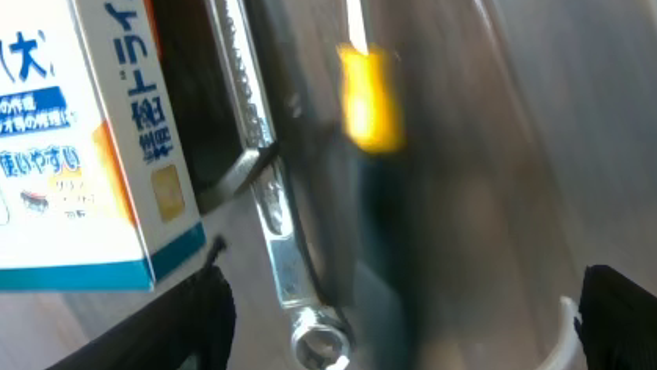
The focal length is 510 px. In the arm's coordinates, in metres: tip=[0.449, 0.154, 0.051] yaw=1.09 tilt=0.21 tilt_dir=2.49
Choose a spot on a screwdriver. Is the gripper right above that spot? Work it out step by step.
Screwdriver: at (370, 108)
Spot straight below the gripper: (397, 190)
Error right in the picture ≈ -0.008 m
Error up in the picture ≈ 0.025 m
Picture right, in the arm's axes = (cos(yaw), sin(yaw)) = (cos(1.09), sin(1.09)) = (0.462, 0.887)
Picture up, in the arm's axes = (-sin(yaw), cos(yaw)) = (-0.887, 0.462)
Move = error right · picture right + error up · picture up = -0.008 · (0.462, 0.887) + 0.025 · (-0.887, 0.462) = (-0.026, 0.004) m
Goal = tip + move = (0.449, 0.154) + (-0.026, 0.004) = (0.423, 0.158) m
Length of the move = √((-0.026)² + 0.004²) = 0.026 m
Lined up (within 0.02 m)? 0.026 ≥ 0.02, so no
